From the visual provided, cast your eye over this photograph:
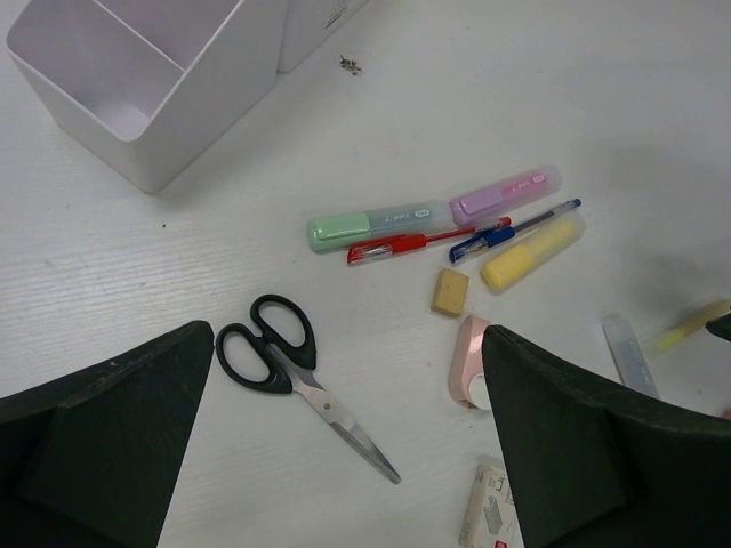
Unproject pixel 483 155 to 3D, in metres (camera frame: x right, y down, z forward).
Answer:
(0.109, -0.111, 0.397)

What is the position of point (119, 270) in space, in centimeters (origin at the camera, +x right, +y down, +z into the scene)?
(-16.1, -0.7, 29.5)

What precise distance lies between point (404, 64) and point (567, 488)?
39.6 centimetres

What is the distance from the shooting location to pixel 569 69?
457mm

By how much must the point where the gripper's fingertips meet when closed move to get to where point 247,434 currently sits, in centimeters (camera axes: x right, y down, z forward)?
(-6.8, 8.2, 13.8)

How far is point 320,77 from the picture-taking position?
377mm

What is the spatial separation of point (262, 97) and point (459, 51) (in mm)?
201

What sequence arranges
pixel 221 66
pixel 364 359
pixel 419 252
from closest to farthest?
pixel 221 66 → pixel 364 359 → pixel 419 252

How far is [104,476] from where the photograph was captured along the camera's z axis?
89mm

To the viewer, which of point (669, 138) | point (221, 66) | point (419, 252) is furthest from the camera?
point (669, 138)

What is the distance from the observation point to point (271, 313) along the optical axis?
0.311 m

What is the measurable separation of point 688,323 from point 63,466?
47.9 centimetres

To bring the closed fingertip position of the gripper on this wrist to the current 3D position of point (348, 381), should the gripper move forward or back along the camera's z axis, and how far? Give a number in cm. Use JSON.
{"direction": "forward", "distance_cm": 16.4}

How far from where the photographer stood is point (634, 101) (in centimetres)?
46.9

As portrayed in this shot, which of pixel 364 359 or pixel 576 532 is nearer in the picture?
pixel 576 532

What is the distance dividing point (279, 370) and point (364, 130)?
0.209m

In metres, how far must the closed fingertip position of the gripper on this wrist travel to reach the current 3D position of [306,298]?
0.176

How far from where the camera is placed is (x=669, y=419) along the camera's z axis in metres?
0.070

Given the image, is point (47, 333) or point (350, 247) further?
point (350, 247)

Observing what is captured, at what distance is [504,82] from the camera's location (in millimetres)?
428

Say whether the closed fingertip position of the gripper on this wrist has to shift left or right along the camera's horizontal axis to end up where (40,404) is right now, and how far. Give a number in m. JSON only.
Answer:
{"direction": "left", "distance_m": 0.051}

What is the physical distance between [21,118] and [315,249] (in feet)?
0.729

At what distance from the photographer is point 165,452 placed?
4.55 inches

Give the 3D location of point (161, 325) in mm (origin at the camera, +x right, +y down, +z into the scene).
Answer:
(-131, 30, 292)

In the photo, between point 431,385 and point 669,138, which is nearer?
point 431,385

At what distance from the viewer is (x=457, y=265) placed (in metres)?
0.360

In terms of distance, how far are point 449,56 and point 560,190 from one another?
0.163 metres
